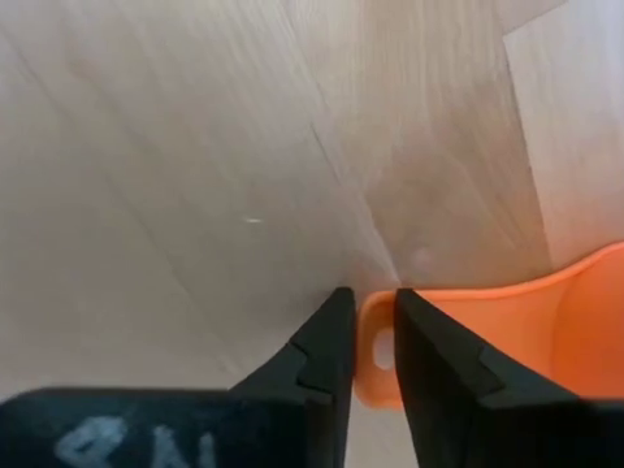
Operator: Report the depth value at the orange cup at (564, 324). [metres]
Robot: 0.12 m.
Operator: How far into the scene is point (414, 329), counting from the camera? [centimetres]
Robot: 8 cm.
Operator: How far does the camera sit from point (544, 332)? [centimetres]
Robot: 12 cm.
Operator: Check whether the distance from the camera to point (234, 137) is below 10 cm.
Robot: Yes.
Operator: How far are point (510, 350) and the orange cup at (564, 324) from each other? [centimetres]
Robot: 2 cm.
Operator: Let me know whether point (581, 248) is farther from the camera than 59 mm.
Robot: Yes.
